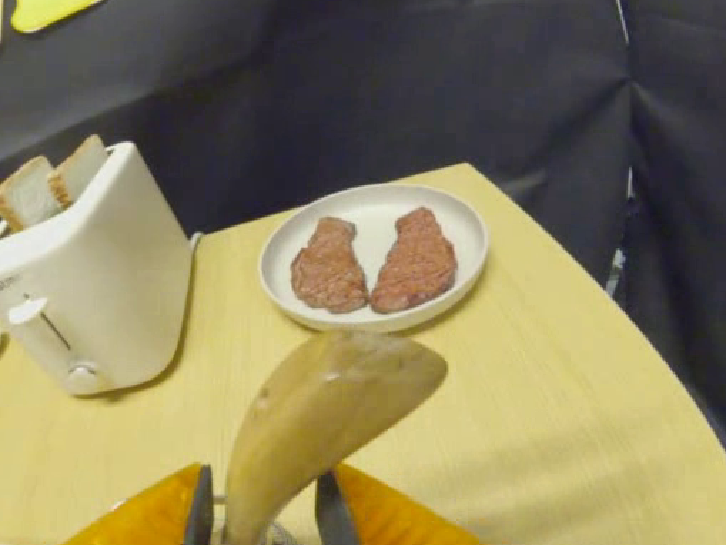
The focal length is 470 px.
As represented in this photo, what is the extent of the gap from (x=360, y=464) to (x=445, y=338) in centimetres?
11.6

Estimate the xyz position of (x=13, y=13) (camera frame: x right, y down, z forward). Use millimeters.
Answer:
(-433, -416, 384)

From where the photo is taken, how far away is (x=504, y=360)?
0.288 metres

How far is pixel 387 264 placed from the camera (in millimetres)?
374

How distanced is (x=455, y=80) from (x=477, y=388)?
1.673 feet

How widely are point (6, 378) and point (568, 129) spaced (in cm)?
86.7

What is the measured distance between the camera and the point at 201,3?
0.458 m

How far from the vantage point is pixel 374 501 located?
11.5 centimetres

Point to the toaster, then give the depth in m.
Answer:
(80,281), 0.265 m

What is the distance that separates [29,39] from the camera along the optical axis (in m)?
0.413

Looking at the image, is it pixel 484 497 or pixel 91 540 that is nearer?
pixel 91 540

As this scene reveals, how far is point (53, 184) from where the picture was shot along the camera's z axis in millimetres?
287

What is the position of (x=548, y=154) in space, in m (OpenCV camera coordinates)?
(0.313, -0.215, 0.689)

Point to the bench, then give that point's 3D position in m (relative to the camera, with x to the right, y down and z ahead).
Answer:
(565, 438), at (0.123, 0.104, 0.231)

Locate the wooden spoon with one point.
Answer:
[308,424]

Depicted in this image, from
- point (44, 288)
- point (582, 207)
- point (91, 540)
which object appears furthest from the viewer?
point (582, 207)

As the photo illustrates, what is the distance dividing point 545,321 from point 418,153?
1.380 ft

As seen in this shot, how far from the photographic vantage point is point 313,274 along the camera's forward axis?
1.263 feet

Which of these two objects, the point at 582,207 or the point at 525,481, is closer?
the point at 525,481

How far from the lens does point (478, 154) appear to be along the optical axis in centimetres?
67.3
